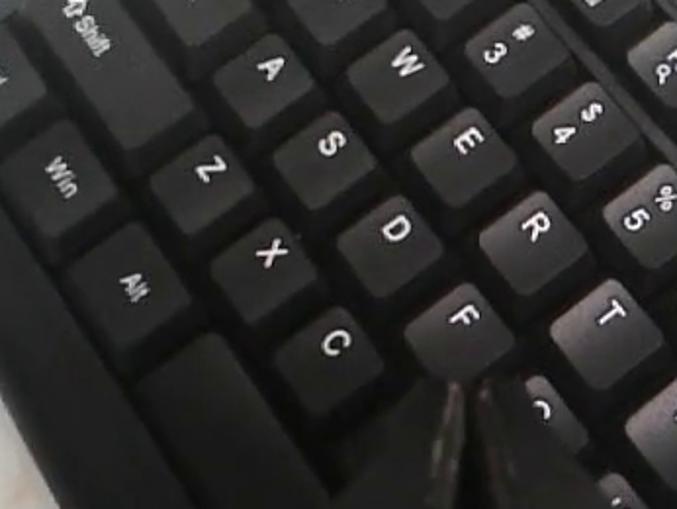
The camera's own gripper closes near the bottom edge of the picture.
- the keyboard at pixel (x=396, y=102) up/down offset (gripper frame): up by 36 mm
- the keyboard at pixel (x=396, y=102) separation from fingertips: 74 mm
